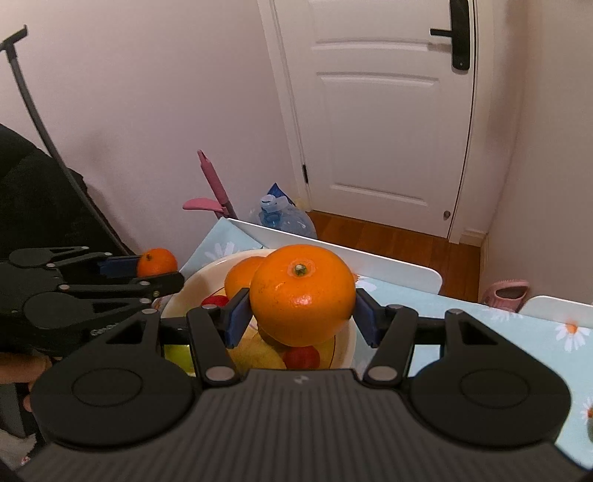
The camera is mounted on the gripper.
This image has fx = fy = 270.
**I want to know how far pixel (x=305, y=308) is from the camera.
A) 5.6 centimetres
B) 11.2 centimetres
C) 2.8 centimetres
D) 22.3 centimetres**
B

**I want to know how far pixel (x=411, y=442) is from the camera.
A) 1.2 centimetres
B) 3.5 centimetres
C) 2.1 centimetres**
B

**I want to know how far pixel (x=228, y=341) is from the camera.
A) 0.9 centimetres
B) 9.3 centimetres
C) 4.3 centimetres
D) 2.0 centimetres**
B

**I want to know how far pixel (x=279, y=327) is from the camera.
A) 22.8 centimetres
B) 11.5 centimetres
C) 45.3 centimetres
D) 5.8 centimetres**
B

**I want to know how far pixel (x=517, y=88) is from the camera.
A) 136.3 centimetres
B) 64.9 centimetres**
B

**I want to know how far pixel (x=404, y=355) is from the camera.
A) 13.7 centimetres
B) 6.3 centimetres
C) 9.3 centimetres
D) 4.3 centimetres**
B

